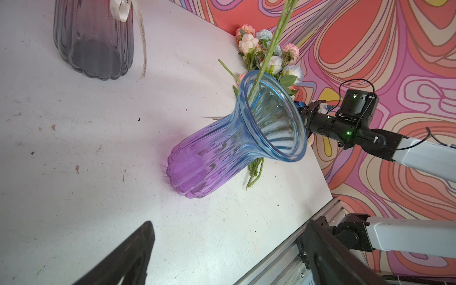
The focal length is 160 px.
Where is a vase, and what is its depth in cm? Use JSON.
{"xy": [276, 122], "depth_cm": 20.6}
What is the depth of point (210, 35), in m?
0.556
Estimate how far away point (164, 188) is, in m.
0.280
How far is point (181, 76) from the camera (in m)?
0.402
